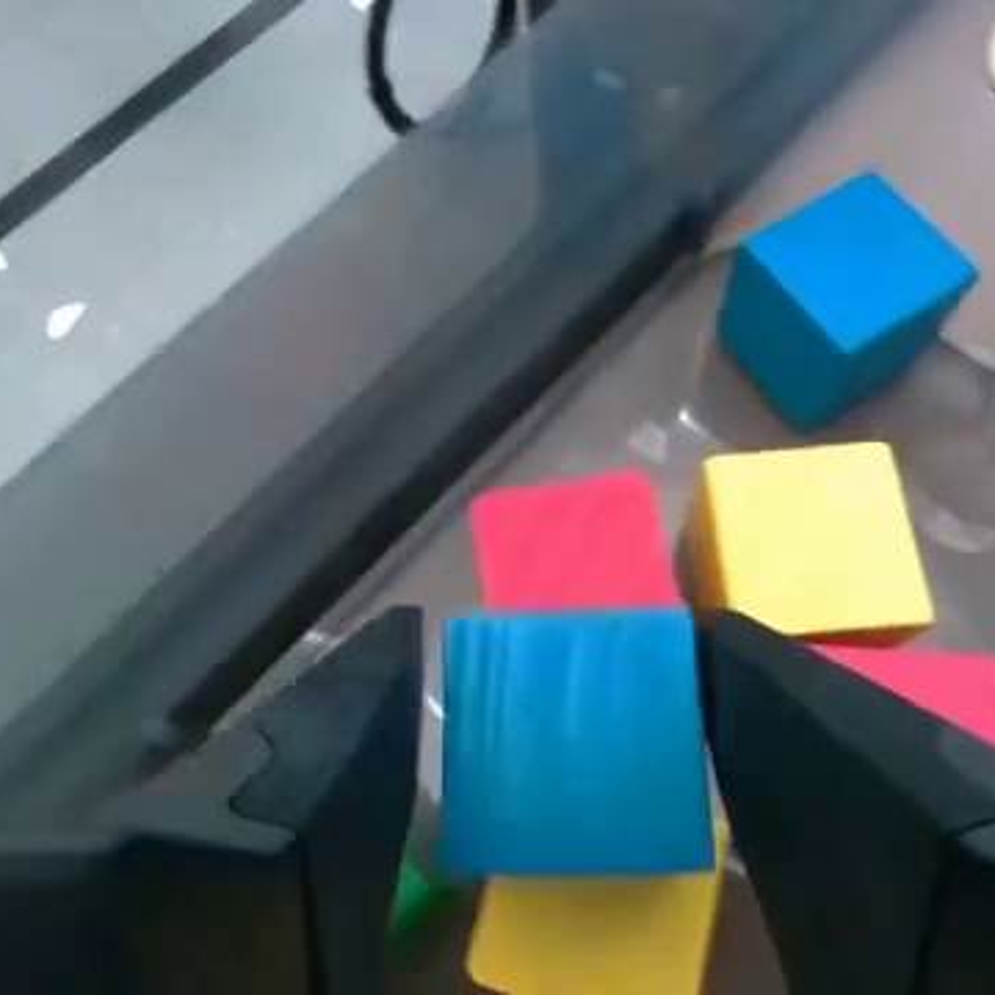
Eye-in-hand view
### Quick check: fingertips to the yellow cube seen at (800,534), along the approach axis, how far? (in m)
About 0.031 m

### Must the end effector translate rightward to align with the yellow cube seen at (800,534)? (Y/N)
Y

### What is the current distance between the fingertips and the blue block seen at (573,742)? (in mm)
About 11 mm

